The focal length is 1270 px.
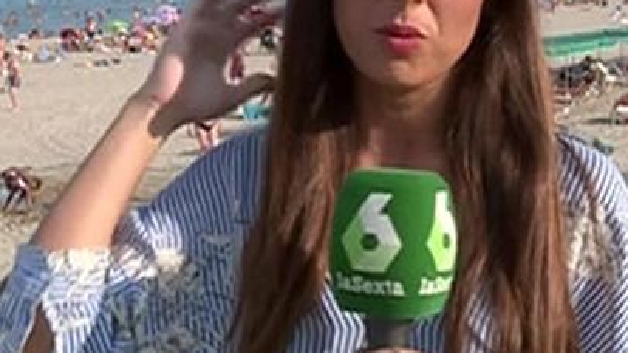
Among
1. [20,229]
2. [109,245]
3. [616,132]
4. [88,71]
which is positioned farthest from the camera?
[88,71]

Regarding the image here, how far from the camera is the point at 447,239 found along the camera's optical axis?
1.17 metres

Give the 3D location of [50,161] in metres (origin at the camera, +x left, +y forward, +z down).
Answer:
(4.54, 22.19, -0.26)

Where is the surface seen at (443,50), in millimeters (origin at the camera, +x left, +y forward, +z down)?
(-136, 1325, -132)

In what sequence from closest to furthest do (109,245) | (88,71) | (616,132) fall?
(109,245), (616,132), (88,71)

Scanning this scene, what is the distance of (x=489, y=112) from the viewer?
1366 mm

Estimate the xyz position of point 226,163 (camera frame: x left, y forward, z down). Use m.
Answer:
(0.10, 1.44, -0.01)

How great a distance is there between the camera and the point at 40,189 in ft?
61.4

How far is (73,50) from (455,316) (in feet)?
171

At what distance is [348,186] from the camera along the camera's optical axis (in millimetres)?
1185

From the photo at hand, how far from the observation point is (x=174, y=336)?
4.62 feet

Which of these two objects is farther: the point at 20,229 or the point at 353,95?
the point at 20,229

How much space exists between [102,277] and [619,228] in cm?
56

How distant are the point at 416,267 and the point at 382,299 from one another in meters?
0.04

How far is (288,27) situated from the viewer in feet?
4.60

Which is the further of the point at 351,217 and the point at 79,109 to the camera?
the point at 79,109

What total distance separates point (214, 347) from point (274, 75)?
30 cm

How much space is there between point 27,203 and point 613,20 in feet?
169

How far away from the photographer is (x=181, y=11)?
150 cm

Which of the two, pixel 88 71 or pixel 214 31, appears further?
pixel 88 71

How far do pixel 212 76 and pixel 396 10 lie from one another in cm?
27

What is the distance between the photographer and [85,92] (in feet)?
113

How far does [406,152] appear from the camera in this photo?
1.41 meters
